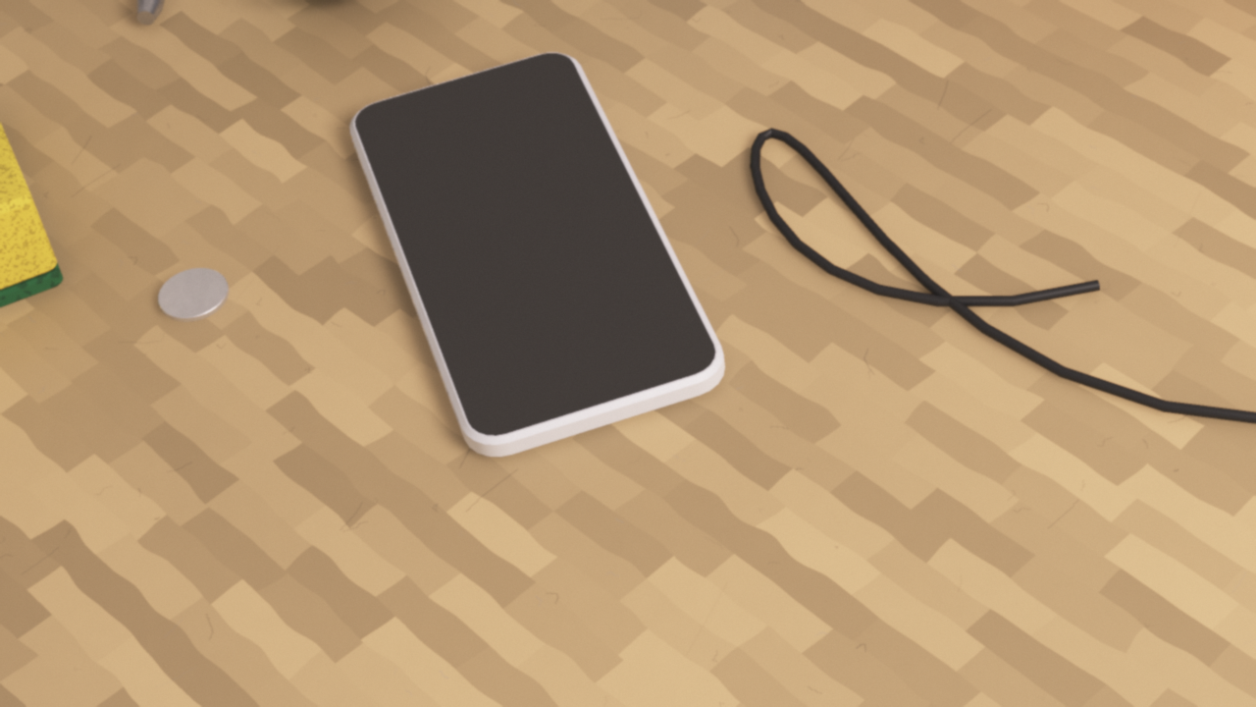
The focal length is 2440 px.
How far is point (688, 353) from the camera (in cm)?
68.6
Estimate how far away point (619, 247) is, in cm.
71.9
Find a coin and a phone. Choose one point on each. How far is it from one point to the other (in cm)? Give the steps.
Coin: pixel (193, 295), depth ~ 73.5 cm
Phone: pixel (532, 255), depth ~ 72.1 cm
Difference across the image ~ 10.3 cm
Depth difference = 73.5 - 72.1 = 1.4 cm
Total distance = sqrt(difference across the image**2 + depth difference**2) = sqrt(10.3**2 + 1.4**2) = 10.4 cm
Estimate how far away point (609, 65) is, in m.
0.792
